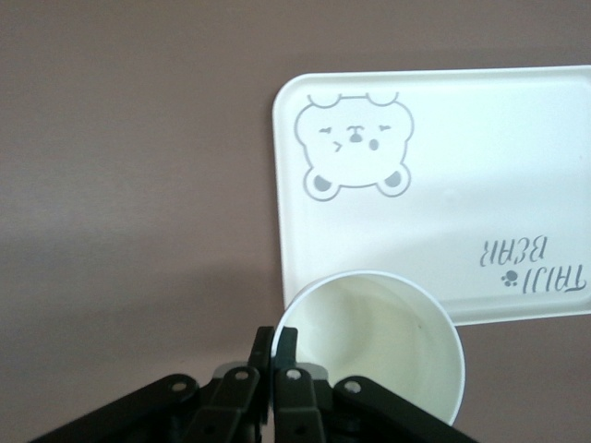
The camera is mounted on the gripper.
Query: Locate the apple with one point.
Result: This photo doesn't show any apple.
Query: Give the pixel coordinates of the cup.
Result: (388, 336)
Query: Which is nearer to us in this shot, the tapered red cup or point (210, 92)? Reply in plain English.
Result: This photo doesn't show any tapered red cup.
